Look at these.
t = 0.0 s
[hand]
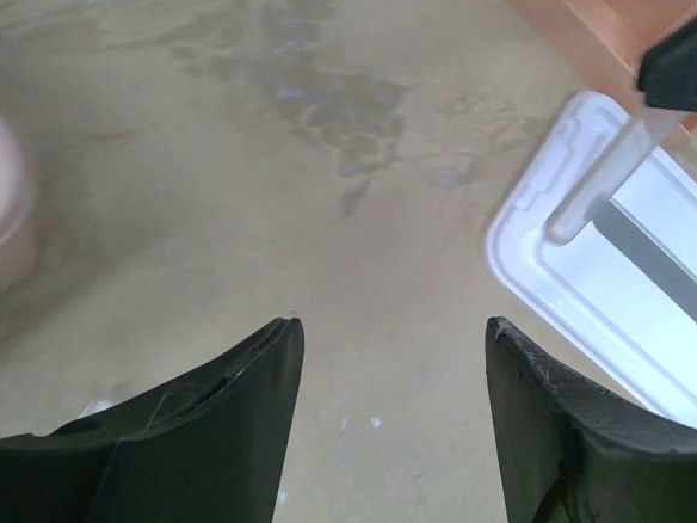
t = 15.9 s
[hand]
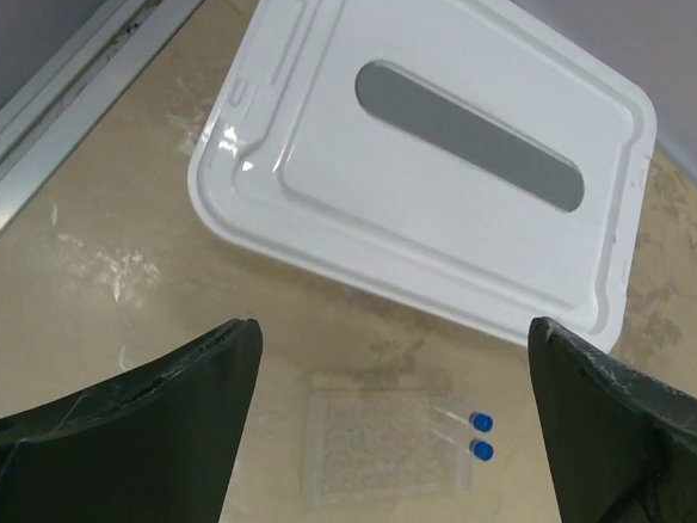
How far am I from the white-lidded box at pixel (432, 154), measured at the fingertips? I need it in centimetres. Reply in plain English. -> Approximately 16.6 cm.
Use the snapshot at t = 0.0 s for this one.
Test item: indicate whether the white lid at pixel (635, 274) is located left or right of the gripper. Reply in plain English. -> From what I can see, right.
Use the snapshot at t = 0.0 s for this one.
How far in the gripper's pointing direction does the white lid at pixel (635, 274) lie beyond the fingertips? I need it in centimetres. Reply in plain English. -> Estimated 19.4 cm.
